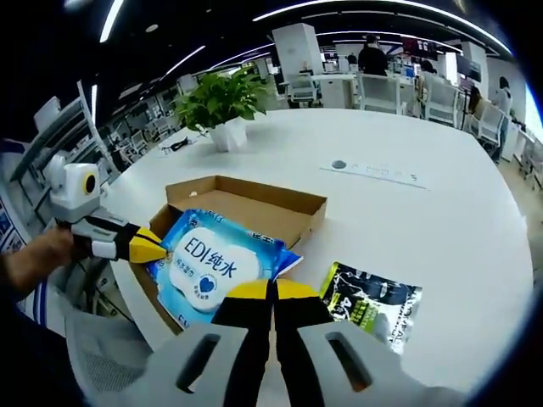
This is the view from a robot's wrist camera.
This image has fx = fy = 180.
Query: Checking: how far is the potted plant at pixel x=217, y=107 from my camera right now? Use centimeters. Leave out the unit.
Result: 51.6
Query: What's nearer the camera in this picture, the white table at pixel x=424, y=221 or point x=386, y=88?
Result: white table at pixel x=424, y=221
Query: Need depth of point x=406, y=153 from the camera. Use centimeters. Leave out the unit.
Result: 42.5
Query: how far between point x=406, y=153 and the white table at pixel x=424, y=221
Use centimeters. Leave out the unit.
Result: 28.0
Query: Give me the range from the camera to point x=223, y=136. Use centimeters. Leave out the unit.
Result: 65.1
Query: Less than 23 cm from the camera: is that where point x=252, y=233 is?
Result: Yep.
